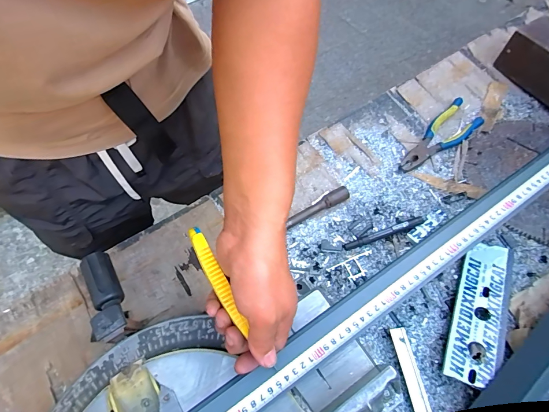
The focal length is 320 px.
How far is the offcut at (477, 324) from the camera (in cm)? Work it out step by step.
Edge pixels: (492, 245), (469, 385)
Physical size parallel to the image plane ≈ 19.6 cm
Size in the image = √((492 − 469)² + (385 − 245)²) = 142 px
Distance = focal length × physical size ÷ size in the image = 320 × 19.6 ÷ 142 = 44.2 cm
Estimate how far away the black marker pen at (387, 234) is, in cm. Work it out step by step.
Edge pixels: (344, 249), (424, 219)
Physical size parallel to the image plane ≈ 13.3 cm
Size in the image = √((424 − 344)² + (249 − 219)²) = 85 px
Distance = focal length × physical size ÷ size in the image = 320 × 13.3 ÷ 85 = 50.1 cm
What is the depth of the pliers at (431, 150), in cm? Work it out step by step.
Edge pixels: (399, 165), (460, 107)
Physical size parallel to the image plane ≈ 15.2 cm
Size in the image = √((460 − 399)² + (165 − 107)²) = 84 px
Distance = focal length × physical size ÷ size in the image = 320 × 15.2 ÷ 84 = 57.9 cm
